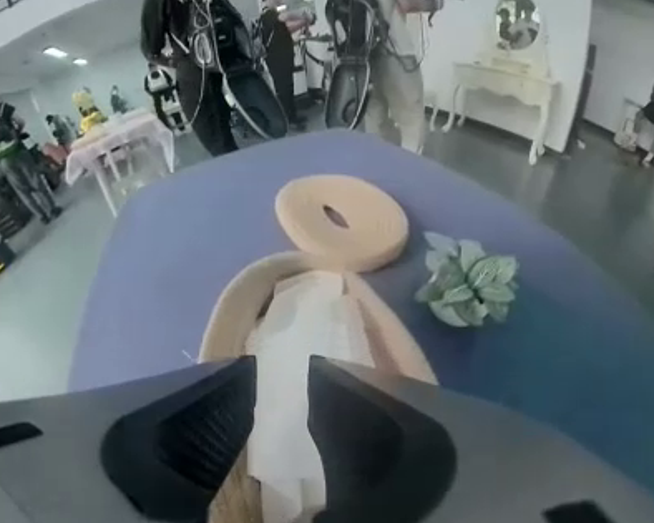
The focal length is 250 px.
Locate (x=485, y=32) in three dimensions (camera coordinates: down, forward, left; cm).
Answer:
(-213.0, 170.2, -165.9)

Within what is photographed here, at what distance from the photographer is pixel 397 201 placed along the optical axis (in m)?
0.378

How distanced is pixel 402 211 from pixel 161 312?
0.327 meters

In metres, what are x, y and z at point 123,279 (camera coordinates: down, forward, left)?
(0.033, 0.283, 0.280)

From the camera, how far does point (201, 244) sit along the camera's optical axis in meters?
0.331

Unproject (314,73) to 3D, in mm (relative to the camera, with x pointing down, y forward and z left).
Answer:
(-2788, 3148, 103)

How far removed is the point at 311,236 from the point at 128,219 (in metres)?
0.365

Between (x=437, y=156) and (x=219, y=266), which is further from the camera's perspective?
(x=437, y=156)

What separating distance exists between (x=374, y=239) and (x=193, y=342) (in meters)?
0.232

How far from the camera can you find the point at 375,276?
280 millimetres

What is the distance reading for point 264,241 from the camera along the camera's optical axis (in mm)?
331

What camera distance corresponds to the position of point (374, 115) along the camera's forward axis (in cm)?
144.7

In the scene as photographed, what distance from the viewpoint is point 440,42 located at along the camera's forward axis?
80.06 inches

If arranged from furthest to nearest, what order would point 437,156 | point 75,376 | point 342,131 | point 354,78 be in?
point 437,156 > point 354,78 > point 342,131 > point 75,376

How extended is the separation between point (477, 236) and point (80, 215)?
3113 mm

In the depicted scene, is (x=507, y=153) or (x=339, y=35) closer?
(x=339, y=35)

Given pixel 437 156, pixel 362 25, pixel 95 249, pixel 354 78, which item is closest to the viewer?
pixel 362 25

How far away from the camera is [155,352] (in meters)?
0.218

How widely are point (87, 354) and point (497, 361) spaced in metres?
0.418

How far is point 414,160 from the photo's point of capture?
1.556 feet

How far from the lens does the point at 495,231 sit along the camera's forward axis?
320mm

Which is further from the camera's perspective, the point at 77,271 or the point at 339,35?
the point at 77,271

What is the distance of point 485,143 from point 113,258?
300.9 cm
